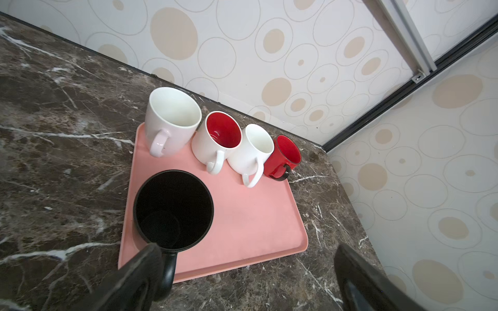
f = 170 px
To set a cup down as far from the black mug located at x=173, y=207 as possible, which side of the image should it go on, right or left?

right

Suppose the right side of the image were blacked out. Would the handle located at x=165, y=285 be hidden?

no

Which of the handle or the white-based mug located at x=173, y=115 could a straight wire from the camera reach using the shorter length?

the handle

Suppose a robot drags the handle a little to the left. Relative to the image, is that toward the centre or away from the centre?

away from the centre

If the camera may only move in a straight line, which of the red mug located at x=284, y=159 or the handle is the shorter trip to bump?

the handle

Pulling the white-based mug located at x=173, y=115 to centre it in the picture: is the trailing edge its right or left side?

left

